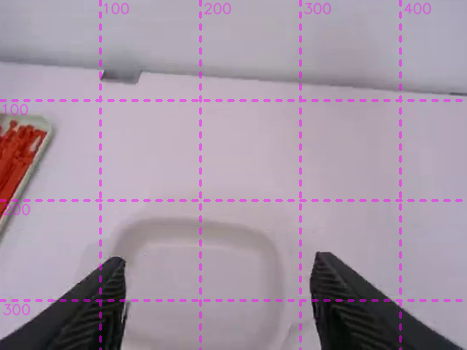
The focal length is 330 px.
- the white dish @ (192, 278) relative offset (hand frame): Left by 31 millimetres, down by 213 millimetres, forward by 197 millimetres
